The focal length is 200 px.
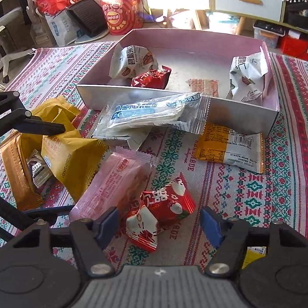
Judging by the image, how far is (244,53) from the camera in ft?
1.006

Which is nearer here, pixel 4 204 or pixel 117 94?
pixel 4 204

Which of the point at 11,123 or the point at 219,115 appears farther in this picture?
the point at 219,115

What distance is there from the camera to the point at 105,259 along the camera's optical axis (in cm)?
6.0

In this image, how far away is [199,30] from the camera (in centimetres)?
30.8

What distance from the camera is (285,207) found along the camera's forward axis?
16.2 cm

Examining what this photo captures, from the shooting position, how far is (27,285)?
39 millimetres

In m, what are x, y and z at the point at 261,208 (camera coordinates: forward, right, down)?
(0.165, 0.102, 0.050)

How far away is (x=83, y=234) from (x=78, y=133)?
16.2 centimetres

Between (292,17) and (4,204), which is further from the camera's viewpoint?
(292,17)

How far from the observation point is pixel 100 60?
0.923 feet

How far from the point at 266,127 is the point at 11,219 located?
26.1 cm

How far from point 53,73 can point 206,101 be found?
36.2 cm

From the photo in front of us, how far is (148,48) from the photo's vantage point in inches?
14.37

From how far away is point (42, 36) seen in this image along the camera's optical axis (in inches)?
52.84

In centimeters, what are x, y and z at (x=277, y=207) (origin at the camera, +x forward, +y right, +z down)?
(16.3, 12.0, 5.0)

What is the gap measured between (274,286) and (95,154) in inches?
6.71
